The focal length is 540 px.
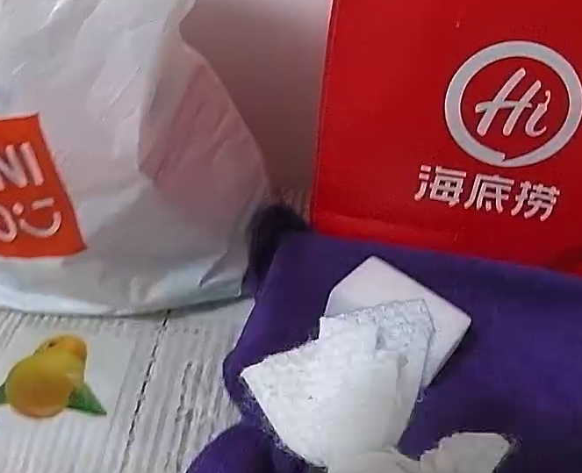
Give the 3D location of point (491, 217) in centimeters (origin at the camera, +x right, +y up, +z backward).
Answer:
(13.5, 1.6, -35.2)

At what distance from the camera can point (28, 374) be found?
31.8 centimetres

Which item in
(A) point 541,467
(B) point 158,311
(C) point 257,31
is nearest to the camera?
(A) point 541,467

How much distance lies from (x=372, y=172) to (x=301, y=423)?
0.249 meters

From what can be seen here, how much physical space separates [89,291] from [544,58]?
306 millimetres

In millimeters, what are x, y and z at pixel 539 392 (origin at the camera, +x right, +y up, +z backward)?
(164, -101, -319)

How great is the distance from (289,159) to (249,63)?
9.0 centimetres

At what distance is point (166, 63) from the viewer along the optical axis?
24.3 centimetres

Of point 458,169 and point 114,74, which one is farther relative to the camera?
point 458,169

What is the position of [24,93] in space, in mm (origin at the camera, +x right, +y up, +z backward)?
(-126, 71, -225)

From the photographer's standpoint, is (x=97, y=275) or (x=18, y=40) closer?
(x=18, y=40)

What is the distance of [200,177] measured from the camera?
30.5 cm

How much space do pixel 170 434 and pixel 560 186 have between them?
0.293 meters

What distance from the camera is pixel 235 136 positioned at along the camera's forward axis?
332 millimetres

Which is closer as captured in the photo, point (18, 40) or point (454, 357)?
point (18, 40)

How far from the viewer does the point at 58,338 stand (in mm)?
342

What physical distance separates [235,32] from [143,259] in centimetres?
20.4

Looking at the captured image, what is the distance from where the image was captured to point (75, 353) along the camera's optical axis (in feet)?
1.094

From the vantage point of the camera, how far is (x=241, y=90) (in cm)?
44.0

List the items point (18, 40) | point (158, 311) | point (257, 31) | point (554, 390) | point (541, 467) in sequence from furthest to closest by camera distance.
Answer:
point (257, 31)
point (158, 311)
point (554, 390)
point (541, 467)
point (18, 40)

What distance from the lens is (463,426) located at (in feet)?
0.981

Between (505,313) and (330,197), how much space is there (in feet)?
0.495

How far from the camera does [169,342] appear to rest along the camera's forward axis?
34.5 cm
